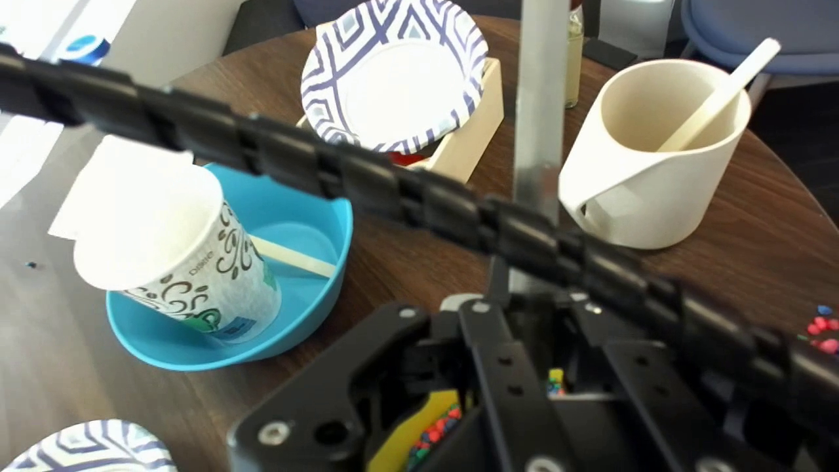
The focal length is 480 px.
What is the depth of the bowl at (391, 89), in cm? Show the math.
Real size ≈ 14.8 cm
Edge pixels: (301, 77), (482, 77)
Size in the image = 482 − 301 = 181 px
Distance from the camera = focal length × real size ÷ size in the image = 480 × 14.8 ÷ 181 = 39.2 cm
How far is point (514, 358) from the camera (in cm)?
9.9
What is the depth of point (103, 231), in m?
0.283
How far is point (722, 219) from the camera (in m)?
0.343
